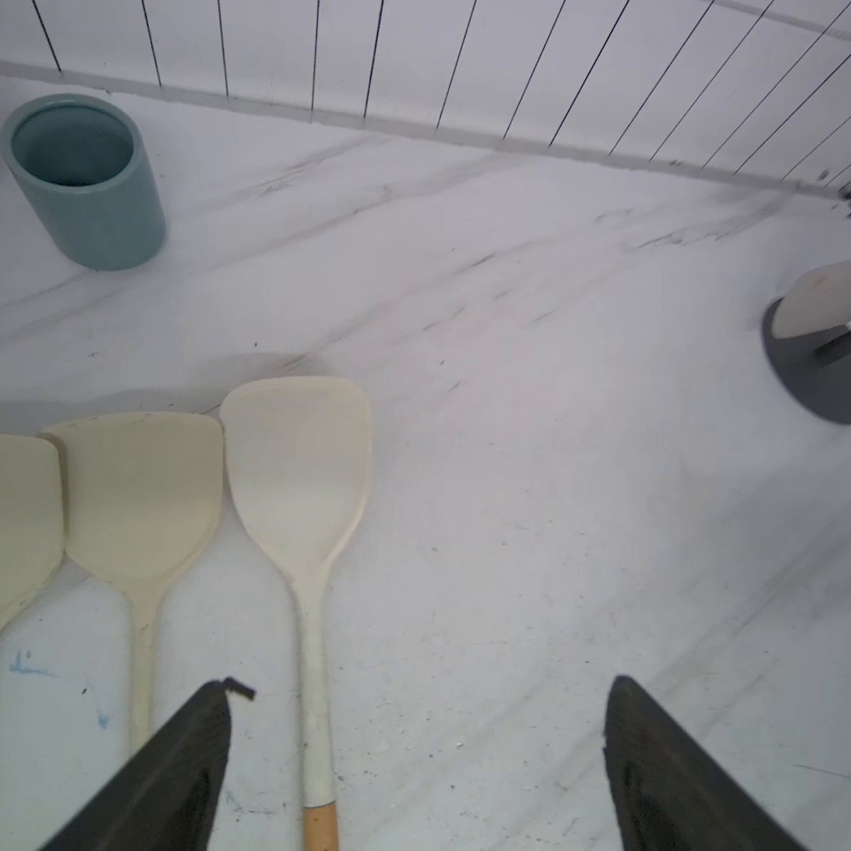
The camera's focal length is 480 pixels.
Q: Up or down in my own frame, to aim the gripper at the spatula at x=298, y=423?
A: Down.
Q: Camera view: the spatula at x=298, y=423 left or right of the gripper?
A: Left.
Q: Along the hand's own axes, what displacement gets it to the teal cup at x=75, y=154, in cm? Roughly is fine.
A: Left 22 cm, up 10 cm and forward 30 cm.
